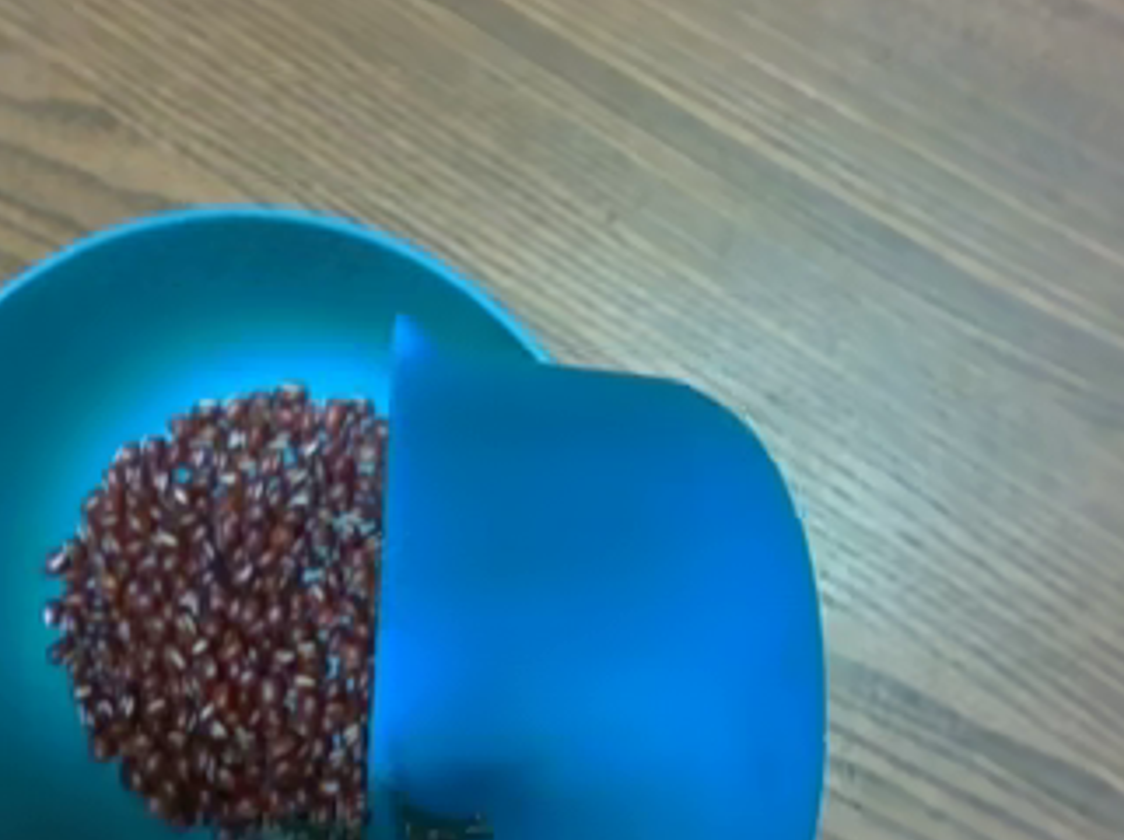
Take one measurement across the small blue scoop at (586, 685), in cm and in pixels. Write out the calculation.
True size ≈ 4.1 cm
Opposite edges: (379, 674), (819, 698)
Apparent size = sqrt((819 - 379)^2 + (698 - 674)^2) = 441 px
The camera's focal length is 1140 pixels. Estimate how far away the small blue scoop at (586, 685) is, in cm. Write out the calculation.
Depth = focal length * true size / apparent size = 1140 * 4.1 / 441 = 10.6 cm
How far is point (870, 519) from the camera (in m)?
0.310
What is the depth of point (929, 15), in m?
0.320
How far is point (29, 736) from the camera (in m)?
0.279
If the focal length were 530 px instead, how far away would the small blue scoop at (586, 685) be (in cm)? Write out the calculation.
Depth = focal length * true size / apparent size = 530 * 4.1 / 441 = 4.9 cm
